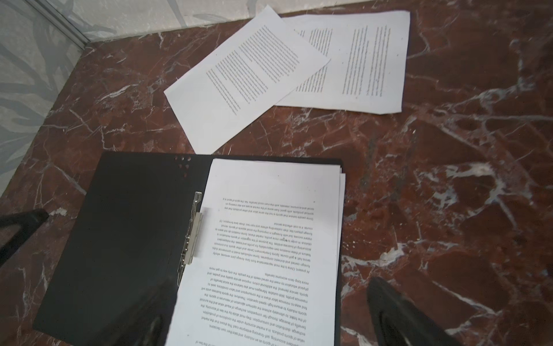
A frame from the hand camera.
> Should the robot move its gripper left or right to get away from the metal clip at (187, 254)?
Right
> Are the fingertips left or right of the folder from this viewpoint?
Right
